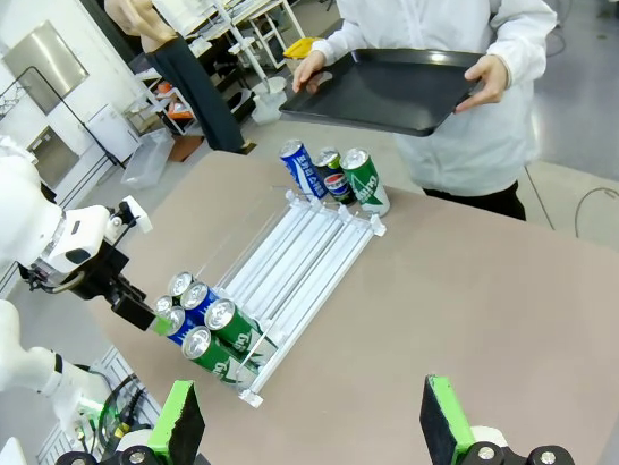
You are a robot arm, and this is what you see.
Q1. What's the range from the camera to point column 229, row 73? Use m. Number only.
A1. 3.479

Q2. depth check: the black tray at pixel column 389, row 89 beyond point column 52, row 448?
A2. No.

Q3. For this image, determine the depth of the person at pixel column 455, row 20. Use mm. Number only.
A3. 605

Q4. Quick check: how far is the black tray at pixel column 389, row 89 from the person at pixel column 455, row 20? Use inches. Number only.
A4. 6.7

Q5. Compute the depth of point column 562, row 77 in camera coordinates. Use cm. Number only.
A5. 208.8

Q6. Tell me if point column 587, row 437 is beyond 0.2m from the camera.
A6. Yes.

